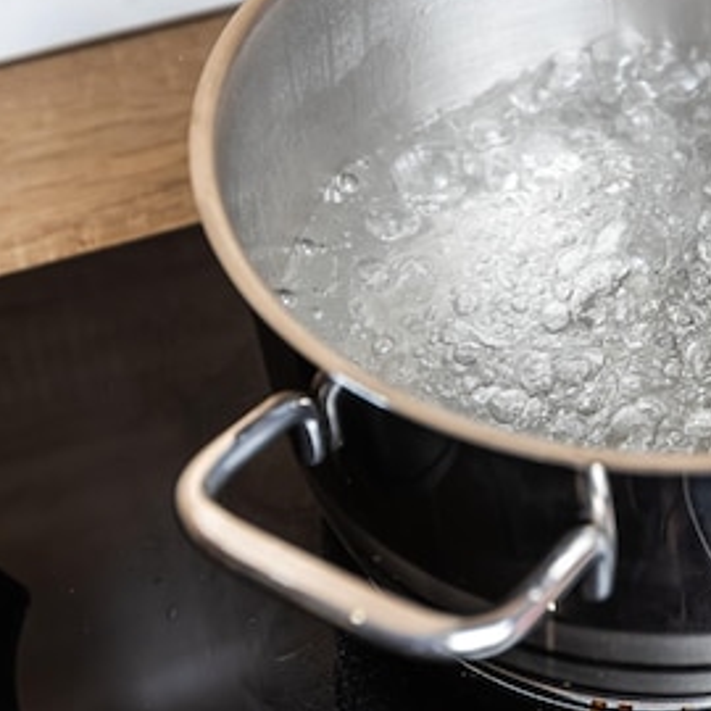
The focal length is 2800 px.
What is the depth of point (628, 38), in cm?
88.8
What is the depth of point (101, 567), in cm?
80.4
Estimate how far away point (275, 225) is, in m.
0.811
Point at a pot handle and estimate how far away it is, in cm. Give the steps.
Pixel: (362, 593)
Edges: (177, 493), (604, 593)
Apparent span = sqrt((604 - 177)^2 + (593 - 493)^2) = 439 px
Physical span ≈ 10.2 cm
Depth = focal length * physical span / apparent span = 2800 * 10.2 / 439 = 65.1 cm
